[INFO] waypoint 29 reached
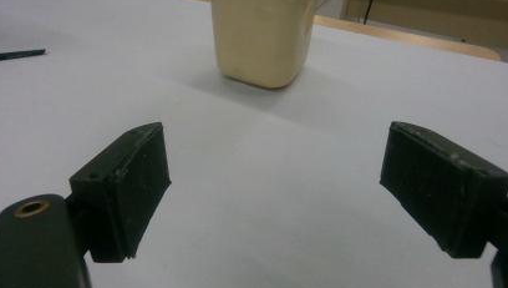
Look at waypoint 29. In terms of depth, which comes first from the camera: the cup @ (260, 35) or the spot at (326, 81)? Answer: cup @ (260, 35)
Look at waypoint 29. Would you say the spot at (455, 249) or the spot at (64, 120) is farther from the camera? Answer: spot at (64, 120)
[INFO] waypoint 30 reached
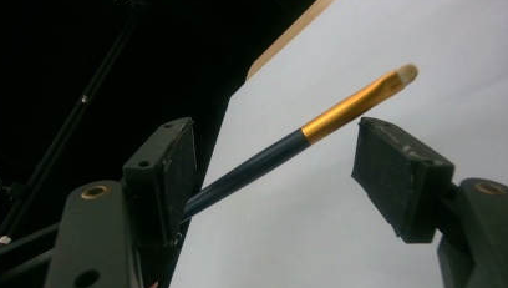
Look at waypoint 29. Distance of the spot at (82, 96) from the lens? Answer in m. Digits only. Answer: 0.264
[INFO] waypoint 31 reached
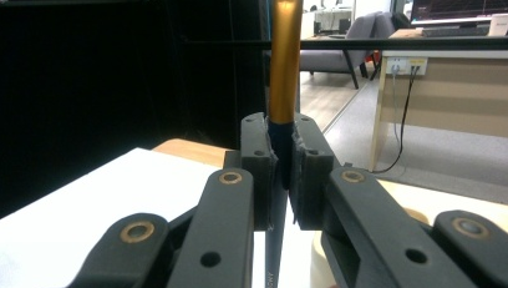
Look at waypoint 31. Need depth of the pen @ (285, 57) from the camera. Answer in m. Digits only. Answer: 0.090
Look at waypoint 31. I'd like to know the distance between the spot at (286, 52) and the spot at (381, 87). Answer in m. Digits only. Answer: 1.503
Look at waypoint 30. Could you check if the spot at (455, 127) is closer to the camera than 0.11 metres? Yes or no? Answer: no
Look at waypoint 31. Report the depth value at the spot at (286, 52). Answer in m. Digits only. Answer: 0.090
